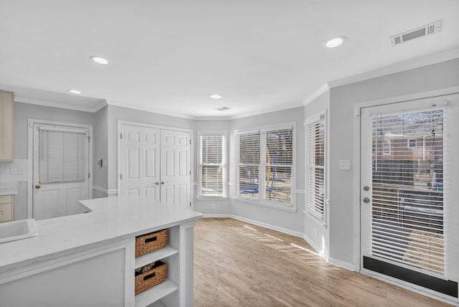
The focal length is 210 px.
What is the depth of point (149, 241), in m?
1.695
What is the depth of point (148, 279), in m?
1.701
